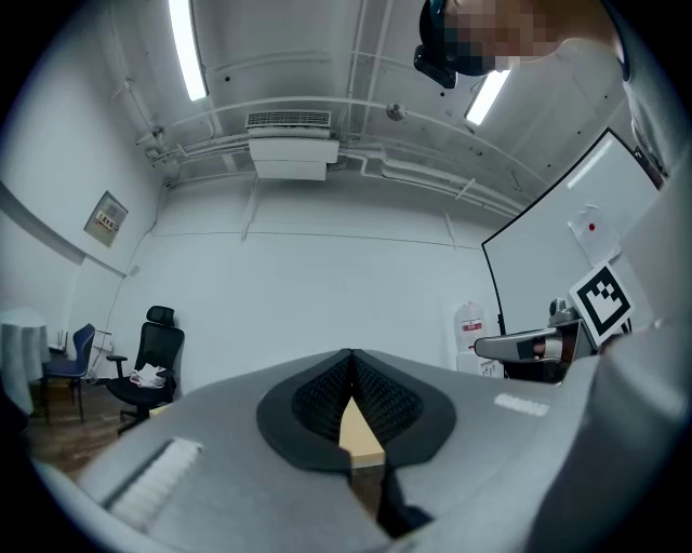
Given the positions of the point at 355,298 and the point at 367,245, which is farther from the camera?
the point at 367,245

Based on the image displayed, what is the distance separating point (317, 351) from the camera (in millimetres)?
1272

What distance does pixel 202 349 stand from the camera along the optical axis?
109.8 centimetres

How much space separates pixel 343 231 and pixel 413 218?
0.96 metres

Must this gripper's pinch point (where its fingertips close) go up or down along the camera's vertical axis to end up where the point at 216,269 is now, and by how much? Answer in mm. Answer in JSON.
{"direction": "up", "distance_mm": 102}

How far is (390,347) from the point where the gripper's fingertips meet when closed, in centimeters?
144.3

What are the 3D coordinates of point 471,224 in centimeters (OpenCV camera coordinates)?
(196.3, -79.9, 216.3)

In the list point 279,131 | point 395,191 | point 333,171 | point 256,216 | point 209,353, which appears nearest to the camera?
point 209,353

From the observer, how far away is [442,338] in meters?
1.45

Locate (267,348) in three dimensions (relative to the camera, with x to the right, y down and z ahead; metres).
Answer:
(-0.673, 0.622, 1.218)

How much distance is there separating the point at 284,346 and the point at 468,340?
1705 millimetres

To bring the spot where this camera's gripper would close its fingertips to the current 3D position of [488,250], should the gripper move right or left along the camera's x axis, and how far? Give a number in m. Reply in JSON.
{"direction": "right", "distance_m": 1.059}

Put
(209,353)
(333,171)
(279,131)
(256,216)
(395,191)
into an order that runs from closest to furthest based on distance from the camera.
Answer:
(209,353) < (279,131) < (256,216) < (333,171) < (395,191)

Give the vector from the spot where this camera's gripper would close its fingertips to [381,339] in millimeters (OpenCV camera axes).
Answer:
(287, 531, 1269)

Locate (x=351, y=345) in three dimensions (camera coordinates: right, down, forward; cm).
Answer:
(3.4, 60.8, 133.0)

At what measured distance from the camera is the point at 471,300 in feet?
5.46

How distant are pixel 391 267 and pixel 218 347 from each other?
1813 mm

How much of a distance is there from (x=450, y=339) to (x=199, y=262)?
2.74 metres

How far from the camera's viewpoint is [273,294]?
1.39m

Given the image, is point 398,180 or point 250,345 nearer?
point 250,345

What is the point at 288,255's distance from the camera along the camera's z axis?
1541 mm

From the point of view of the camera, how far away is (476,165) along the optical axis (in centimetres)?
206.5

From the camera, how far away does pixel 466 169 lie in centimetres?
179.6

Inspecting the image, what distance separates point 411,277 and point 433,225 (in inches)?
35.23

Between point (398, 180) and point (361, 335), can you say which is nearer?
point (361, 335)

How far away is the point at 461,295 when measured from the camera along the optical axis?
5.464 feet

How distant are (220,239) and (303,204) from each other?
3.345 feet
